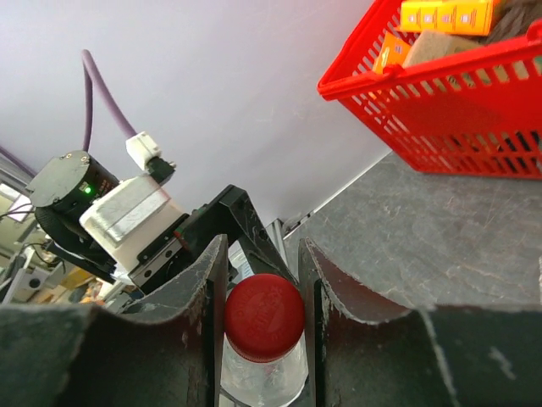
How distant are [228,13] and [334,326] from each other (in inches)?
24.58

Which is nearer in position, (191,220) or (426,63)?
(191,220)

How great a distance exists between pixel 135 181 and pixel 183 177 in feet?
1.790

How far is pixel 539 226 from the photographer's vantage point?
1.290ft

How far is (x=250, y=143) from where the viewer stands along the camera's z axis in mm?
714

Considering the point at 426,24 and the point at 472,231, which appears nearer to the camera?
the point at 472,231

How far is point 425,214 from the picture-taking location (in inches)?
20.48

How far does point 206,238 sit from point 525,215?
0.401m

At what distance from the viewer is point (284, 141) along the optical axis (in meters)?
0.718

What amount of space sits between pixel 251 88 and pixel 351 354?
2.116 ft

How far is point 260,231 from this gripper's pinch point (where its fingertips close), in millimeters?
123

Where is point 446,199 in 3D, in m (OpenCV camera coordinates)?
(0.273, -0.008, 0.509)

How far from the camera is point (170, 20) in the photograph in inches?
22.60

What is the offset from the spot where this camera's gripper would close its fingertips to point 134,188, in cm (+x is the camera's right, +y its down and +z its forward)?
(-8.2, -2.8, 5.7)

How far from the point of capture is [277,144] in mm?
720

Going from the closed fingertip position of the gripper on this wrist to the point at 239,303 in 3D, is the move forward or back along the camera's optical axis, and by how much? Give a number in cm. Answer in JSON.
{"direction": "back", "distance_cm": 2.8}

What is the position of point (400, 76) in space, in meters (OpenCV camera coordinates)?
(0.144, -0.140, 0.362)

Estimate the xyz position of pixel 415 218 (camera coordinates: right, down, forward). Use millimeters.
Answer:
(234, 22, 530)

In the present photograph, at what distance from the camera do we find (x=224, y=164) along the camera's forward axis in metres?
0.732

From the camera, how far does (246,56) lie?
618 mm

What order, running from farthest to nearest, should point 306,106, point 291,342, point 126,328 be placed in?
point 306,106 → point 291,342 → point 126,328

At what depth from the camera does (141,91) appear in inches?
24.92

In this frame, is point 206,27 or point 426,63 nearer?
point 426,63

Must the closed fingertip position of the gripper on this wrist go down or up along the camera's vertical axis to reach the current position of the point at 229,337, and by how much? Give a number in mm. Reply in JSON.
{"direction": "down", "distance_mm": 30}

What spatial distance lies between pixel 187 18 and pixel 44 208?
0.466 meters

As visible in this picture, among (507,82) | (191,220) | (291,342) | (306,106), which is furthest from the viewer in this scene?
(306,106)

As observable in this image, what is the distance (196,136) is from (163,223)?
48.5 cm
